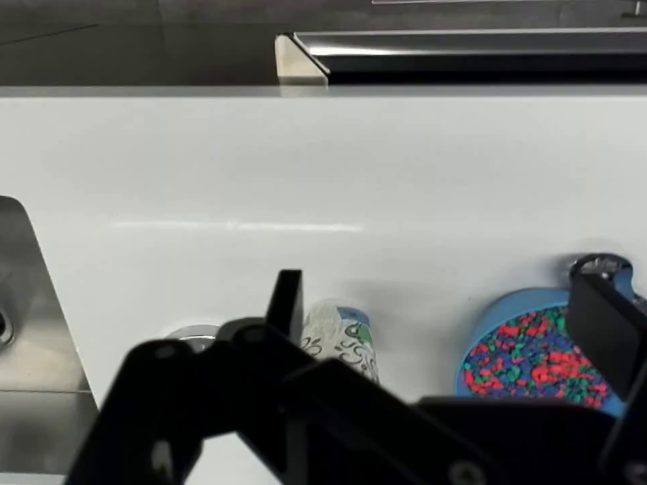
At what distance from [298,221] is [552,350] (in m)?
0.252

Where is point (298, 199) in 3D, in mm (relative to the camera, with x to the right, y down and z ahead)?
(-21, -37, 425)

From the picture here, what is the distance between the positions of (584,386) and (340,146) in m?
0.308

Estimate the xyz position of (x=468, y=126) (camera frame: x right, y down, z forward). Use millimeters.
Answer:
(113, -90, 381)

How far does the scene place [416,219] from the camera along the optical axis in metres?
0.425

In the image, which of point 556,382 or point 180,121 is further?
point 556,382

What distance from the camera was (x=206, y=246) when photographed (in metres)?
0.457

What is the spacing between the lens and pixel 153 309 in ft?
1.640

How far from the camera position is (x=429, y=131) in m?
0.385

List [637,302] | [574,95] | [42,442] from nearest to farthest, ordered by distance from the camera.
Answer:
[574,95], [637,302], [42,442]

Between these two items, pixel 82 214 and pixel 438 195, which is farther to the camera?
pixel 82 214

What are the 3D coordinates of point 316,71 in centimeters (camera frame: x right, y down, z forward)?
(-0.6, -14.3, 41.6)

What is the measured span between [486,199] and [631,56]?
6.03 inches

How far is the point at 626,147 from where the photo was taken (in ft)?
1.238

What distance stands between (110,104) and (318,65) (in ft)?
0.556

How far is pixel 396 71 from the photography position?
410 millimetres

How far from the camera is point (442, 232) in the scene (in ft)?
1.406

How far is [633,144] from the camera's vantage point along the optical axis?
0.376m

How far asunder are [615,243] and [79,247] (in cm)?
48.2

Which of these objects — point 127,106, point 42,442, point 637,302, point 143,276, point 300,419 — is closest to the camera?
point 300,419

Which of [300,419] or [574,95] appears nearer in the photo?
[300,419]

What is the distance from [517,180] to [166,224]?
0.306 metres

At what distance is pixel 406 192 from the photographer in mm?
413
